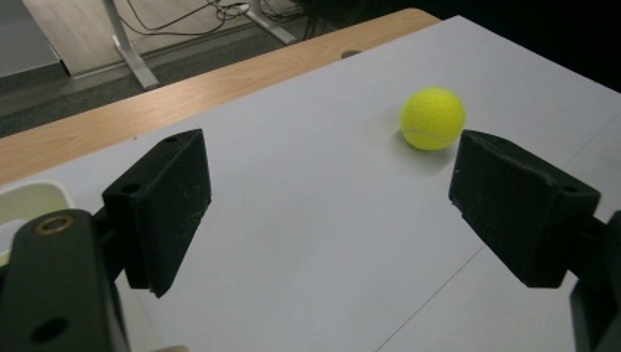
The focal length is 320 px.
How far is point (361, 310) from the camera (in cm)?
23.9
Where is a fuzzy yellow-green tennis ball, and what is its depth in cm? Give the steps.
Pixel: (432, 110)
Endpoints: (400, 118), (465, 118)
Size in the image = 465 - 400 = 65 px
Real size ≈ 6.2 cm
Depth = focal length × real size / size in the image = 320 × 6.2 / 65 = 30.5 cm
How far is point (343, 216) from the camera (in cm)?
29.4
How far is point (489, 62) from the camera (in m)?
0.493
